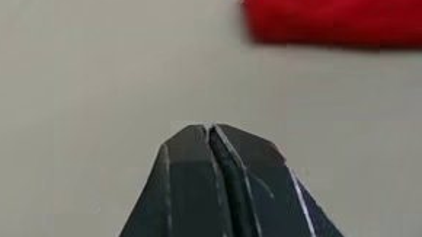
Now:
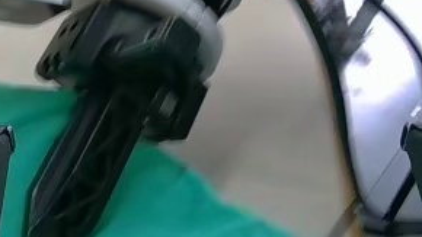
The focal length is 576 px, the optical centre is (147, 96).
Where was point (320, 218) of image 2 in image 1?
out of view
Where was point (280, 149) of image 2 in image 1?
out of view
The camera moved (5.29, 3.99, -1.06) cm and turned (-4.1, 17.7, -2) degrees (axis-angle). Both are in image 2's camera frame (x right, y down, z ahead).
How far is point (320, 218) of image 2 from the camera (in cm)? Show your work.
Same point in image 1: out of view, so can't triangulate
Depth ≈ 26.6 cm
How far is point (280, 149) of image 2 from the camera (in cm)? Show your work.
Same point in image 1: out of view, so can't triangulate
Depth ≈ 29.7 cm
